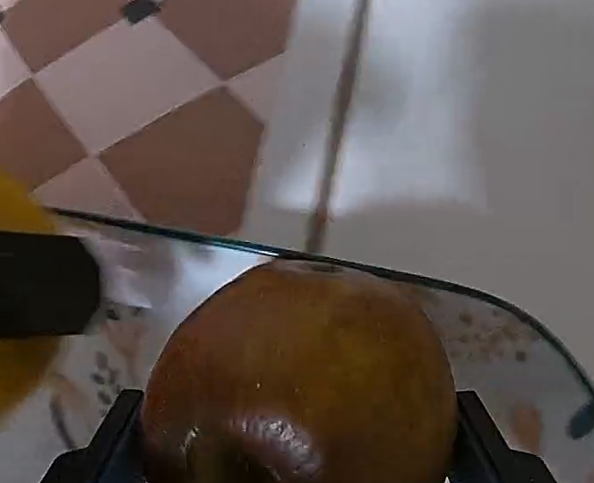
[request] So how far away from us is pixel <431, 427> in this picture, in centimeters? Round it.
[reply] 9 centimeters
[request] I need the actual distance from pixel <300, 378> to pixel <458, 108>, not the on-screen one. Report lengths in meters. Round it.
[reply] 0.11 meters
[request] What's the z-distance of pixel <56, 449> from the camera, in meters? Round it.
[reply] 0.15 meters
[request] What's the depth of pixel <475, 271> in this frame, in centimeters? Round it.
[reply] 15 centimeters
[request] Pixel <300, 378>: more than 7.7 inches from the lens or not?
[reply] nope
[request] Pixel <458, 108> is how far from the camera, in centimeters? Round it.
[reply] 16 centimeters
